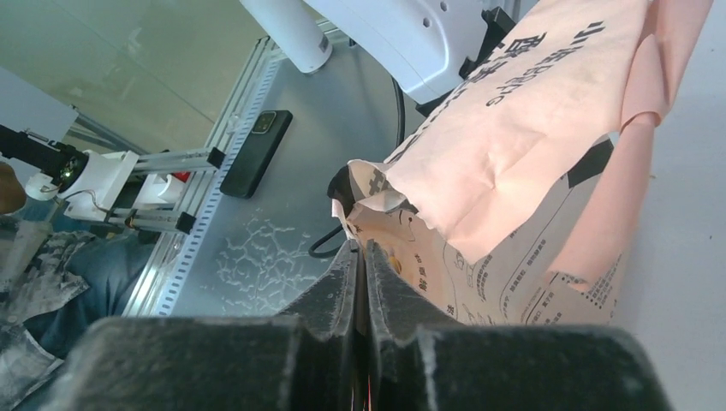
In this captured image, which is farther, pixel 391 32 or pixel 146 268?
pixel 146 268

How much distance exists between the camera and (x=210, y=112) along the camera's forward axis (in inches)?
63.64

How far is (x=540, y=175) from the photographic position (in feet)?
0.370

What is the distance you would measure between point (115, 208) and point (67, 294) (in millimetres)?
210

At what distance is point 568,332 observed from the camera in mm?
34

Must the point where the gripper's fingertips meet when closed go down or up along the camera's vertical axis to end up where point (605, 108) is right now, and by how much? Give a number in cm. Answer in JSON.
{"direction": "up", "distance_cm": 4.7}

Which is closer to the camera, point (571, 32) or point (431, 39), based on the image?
point (571, 32)

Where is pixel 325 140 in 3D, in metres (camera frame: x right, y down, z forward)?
(-0.058, -0.092, 0.526)

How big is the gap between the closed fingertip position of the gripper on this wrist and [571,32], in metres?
0.130

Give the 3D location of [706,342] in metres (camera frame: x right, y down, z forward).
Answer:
(0.225, 0.090, 0.241)

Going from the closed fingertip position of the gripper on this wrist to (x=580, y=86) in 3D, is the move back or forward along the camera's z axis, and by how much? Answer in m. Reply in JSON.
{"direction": "back", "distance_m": 0.025}

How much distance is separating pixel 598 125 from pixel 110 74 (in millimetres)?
1760

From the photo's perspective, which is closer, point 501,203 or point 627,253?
point 501,203

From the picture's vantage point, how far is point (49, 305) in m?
0.731

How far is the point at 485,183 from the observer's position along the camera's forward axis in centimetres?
11.8

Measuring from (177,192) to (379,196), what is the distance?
1.999 ft

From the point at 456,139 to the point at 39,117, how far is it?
73.44 inches

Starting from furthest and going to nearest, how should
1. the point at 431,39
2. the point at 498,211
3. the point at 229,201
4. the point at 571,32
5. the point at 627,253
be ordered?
the point at 229,201 → the point at 627,253 → the point at 431,39 → the point at 571,32 → the point at 498,211

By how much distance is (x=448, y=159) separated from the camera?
130mm

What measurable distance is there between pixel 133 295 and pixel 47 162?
1.058 feet

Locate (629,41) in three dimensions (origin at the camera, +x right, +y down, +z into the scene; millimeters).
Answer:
(91, -57, 126)

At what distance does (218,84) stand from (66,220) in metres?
0.875

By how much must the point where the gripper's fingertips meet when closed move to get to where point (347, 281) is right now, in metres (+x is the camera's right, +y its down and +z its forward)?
(-0.004, 0.003, -0.050)

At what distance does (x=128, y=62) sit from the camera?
4.572 ft

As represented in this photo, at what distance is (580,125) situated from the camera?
0.377 ft

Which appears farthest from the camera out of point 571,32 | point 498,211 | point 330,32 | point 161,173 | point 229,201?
point 161,173

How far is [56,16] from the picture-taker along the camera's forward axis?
122.7cm
